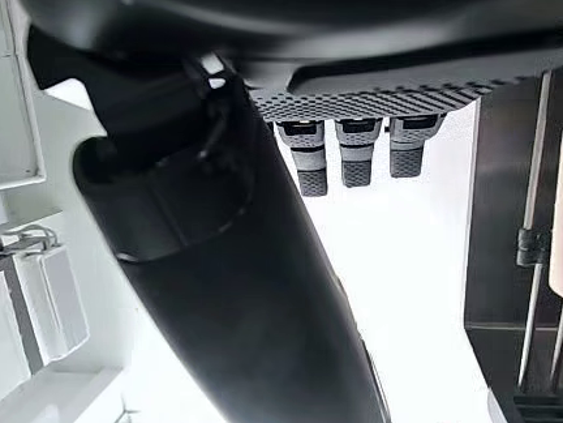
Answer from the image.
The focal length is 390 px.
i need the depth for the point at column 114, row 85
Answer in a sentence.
The depth is 58 millimetres.
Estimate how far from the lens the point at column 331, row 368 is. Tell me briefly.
Approximately 82 millimetres.
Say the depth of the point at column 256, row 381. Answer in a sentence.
The camera is 78 millimetres from the point at column 256, row 381.
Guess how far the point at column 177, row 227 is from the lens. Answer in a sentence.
The camera is 64 millimetres from the point at column 177, row 227.
